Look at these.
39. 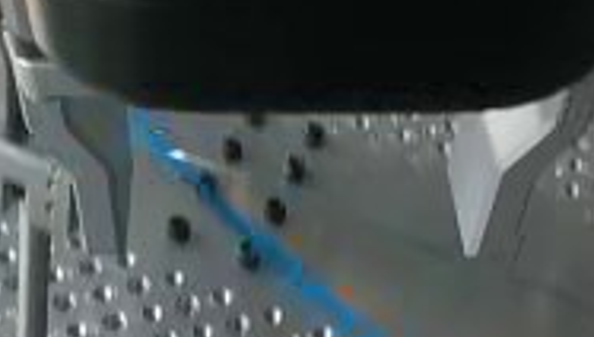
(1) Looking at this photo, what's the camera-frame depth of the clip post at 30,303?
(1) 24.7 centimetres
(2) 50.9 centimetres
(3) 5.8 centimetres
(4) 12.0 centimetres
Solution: (1) 24.7 centimetres
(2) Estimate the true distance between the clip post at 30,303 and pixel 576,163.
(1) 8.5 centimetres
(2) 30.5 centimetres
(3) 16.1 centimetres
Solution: (2) 30.5 centimetres
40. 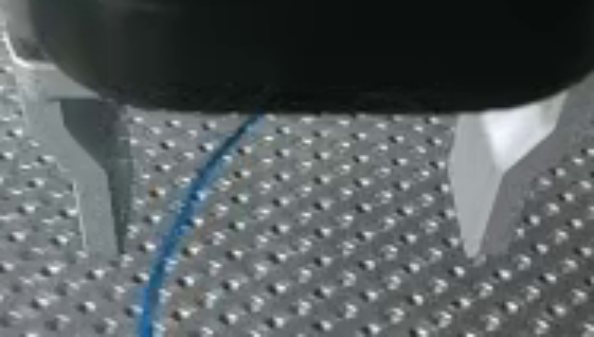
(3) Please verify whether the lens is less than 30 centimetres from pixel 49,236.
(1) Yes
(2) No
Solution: (2) No
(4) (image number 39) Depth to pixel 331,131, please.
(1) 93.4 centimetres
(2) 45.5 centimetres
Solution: (2) 45.5 centimetres
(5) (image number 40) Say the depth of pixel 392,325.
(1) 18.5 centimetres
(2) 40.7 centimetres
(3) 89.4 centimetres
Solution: (2) 40.7 centimetres
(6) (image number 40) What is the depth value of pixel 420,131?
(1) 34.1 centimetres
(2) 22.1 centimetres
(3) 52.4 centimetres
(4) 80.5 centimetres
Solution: (3) 52.4 centimetres
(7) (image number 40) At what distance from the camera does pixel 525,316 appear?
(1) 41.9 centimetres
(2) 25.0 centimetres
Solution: (1) 41.9 centimetres
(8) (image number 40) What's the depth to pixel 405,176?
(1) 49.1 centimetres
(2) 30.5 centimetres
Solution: (1) 49.1 centimetres
